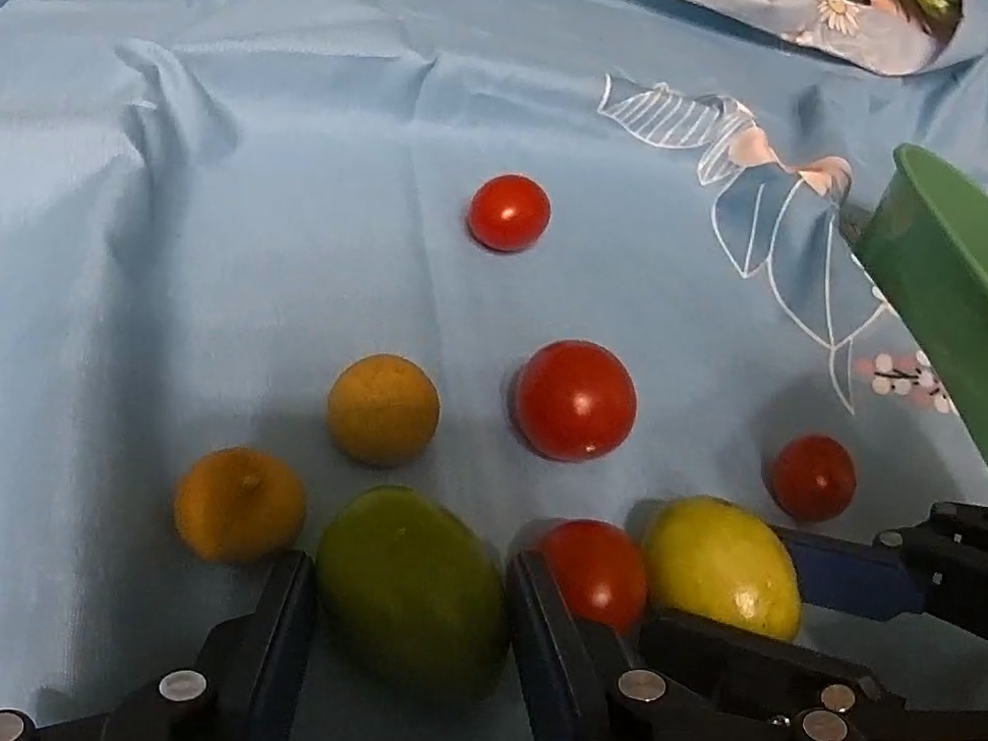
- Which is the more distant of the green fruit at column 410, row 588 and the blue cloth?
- Of the green fruit at column 410, row 588 and the blue cloth, the one farther from the camera is the blue cloth.
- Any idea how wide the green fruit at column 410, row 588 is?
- The physical width of the green fruit at column 410, row 588 comes out to 4.2 cm.
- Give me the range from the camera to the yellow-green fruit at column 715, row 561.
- The estimated depth of the yellow-green fruit at column 715, row 561 from the camera is 12.1 cm.
